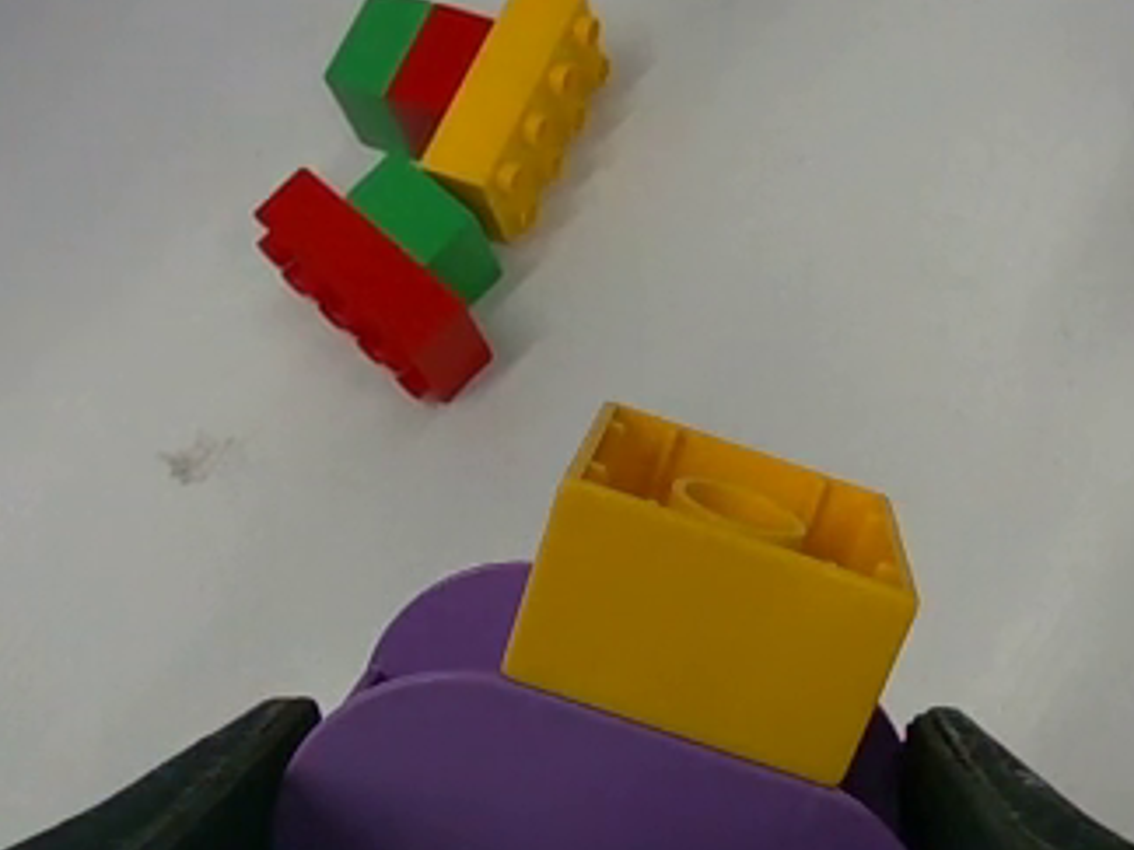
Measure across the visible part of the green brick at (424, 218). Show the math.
Actual size: about 4.2 cm
Edge pixels: (372, 172), (495, 281)
Size in pixels = sqrt((495 - 372)^2 + (281 - 172)^2) = 164 px
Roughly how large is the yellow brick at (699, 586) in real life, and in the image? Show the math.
Actual size: about 3.0 cm
Edge pixels: (543, 535), (898, 653)
Size in pixels = sqrt((898 - 543)^2 + (653 - 535)^2) = 374 px
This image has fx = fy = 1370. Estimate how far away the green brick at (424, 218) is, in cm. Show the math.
Depth = focal length * actual size / size in pixels = 1370 * 4.2 / 164 = 35.1 cm
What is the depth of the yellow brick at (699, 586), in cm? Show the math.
Depth = focal length * actual size / size in pixels = 1370 * 3.0 / 374 = 11.0 cm
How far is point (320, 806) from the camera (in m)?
0.12
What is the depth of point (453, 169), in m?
0.35
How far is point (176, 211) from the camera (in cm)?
39.6
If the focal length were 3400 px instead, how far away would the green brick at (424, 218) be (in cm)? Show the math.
Depth = focal length * actual size / size in pixels = 3400 * 4.2 / 164 = 87.1 cm
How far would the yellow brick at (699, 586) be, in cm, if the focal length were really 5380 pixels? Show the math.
Depth = focal length * actual size / size in pixels = 5380 * 3.0 / 374 = 43.2 cm
